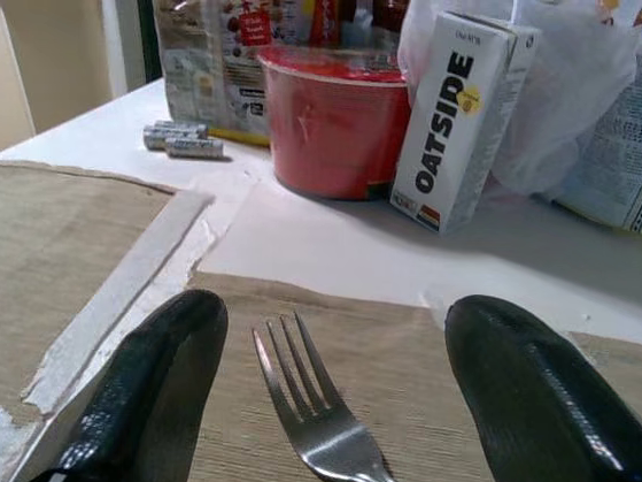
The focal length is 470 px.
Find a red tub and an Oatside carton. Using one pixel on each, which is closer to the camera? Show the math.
Red tub: pixel (333, 125), depth ≈ 28.7 cm
Oatside carton: pixel (458, 121), depth ≈ 25.3 cm
Compare the depths: 25.3 < 28.7
Answer: Oatside carton
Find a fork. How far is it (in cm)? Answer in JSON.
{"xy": [324, 430], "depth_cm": 16.3}
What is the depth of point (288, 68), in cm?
28.1
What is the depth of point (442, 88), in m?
0.25
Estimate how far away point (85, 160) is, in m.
0.35
